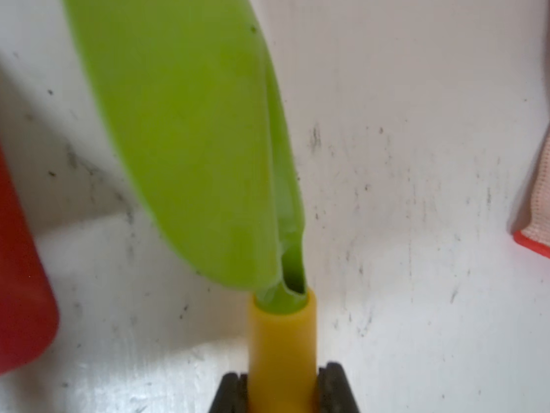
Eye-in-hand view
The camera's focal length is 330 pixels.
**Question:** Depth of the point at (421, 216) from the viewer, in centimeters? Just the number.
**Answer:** 14

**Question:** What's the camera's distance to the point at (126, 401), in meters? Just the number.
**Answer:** 0.11

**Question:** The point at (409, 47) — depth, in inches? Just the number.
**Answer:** 5

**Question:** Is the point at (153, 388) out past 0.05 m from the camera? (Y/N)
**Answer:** Y

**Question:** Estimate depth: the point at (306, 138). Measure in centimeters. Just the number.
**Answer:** 12

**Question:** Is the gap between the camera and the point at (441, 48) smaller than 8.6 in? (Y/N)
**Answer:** Y

